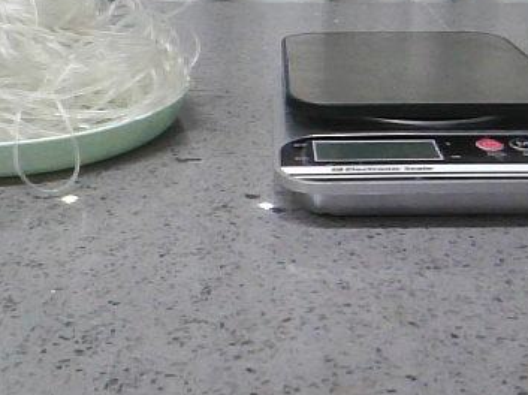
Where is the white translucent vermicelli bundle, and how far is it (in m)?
(11, 42), 0.343 m
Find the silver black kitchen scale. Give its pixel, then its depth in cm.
(421, 124), 34.3 cm
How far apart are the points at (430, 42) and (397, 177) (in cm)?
50.6
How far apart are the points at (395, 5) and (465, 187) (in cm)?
57.4
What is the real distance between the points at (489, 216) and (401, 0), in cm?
55.6
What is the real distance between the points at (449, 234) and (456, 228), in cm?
0.5
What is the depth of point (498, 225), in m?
0.302
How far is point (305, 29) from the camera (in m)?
0.774
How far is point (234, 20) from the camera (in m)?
0.852
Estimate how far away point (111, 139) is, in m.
0.349
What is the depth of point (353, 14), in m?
0.846
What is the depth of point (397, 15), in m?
0.820
